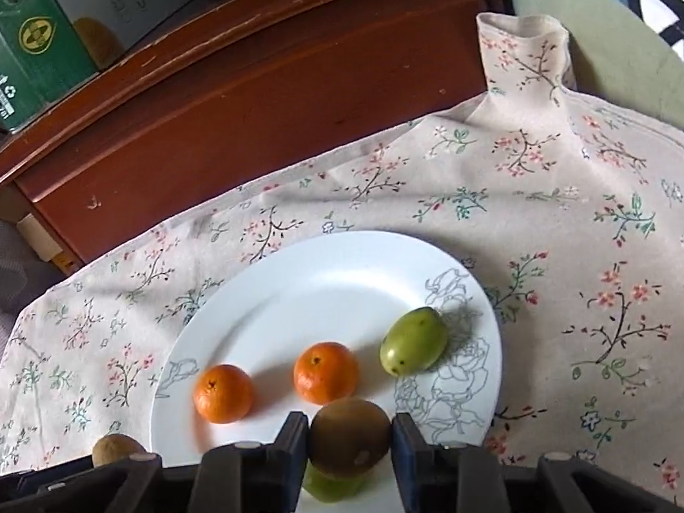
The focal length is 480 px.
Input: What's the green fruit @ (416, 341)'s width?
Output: 3.7 centimeters.
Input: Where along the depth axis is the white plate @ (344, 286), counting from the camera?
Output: 29.4 centimeters.
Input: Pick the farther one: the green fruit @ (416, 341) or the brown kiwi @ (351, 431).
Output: The green fruit.
